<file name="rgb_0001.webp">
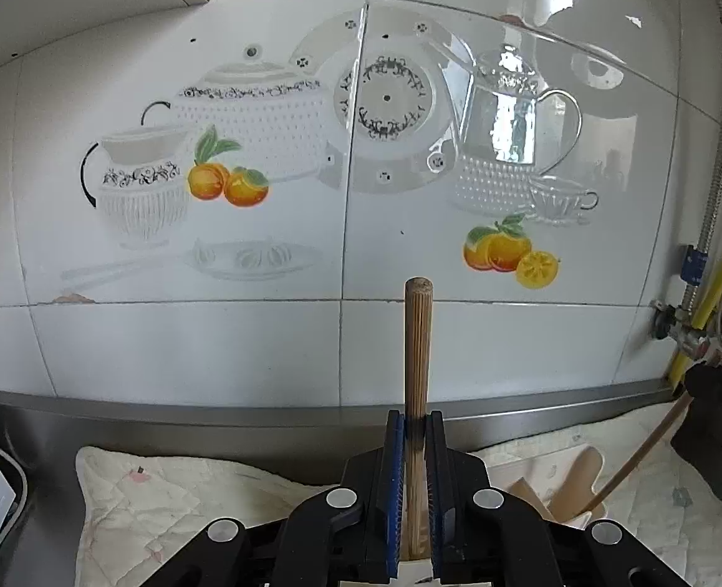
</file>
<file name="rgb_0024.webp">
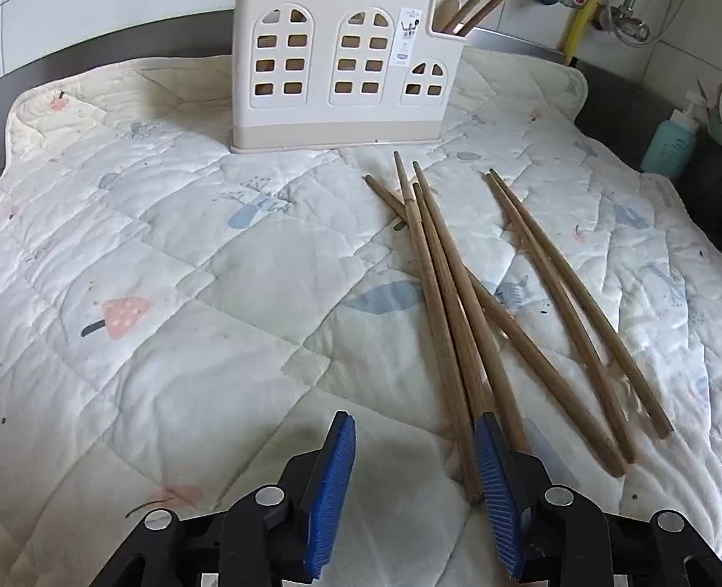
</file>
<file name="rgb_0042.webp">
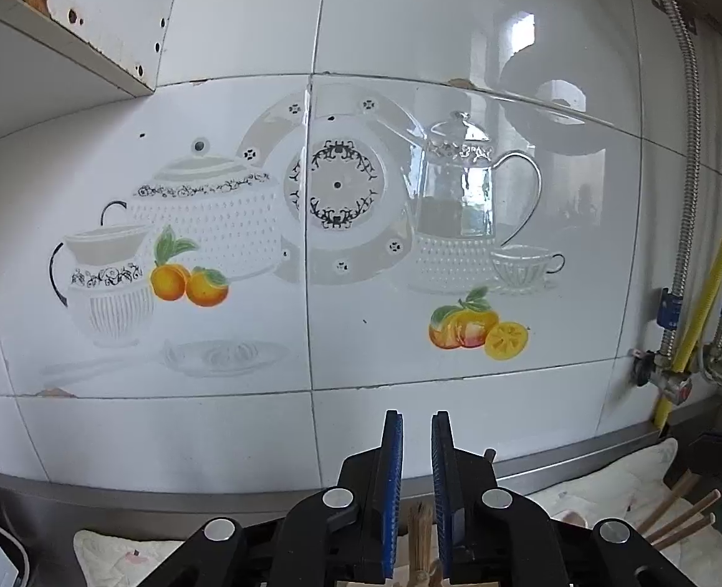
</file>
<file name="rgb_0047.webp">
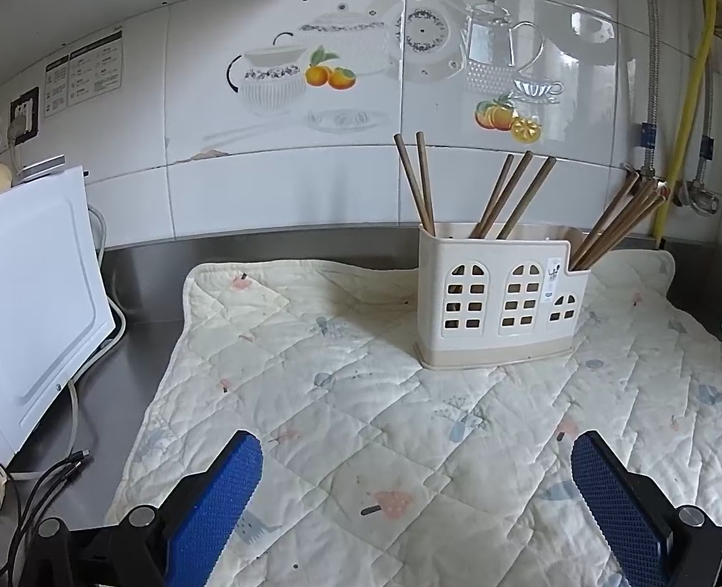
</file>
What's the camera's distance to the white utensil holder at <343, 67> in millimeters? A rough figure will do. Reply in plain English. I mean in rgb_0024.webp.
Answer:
The camera sees the white utensil holder at <343, 67> at a depth of 260 mm.
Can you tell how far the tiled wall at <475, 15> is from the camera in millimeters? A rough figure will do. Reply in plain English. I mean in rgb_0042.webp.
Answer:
The tiled wall at <475, 15> has a depth from the camera of 256 mm.
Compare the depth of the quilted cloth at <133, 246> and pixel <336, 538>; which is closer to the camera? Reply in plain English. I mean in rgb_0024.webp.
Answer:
From the camera's viewpoint, the closer of the quilted cloth at <133, 246> and pixel <336, 538> is pixel <336, 538>.
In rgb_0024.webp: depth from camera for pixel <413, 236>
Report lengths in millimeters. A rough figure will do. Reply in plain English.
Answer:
As far as I can tell, pixel <413, 236> is 218 mm from the camera.
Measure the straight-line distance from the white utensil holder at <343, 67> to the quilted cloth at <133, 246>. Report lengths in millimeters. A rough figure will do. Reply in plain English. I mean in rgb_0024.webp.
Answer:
In the real scene, the white utensil holder at <343, 67> and the quilted cloth at <133, 246> are separated by 196 mm, point to point.
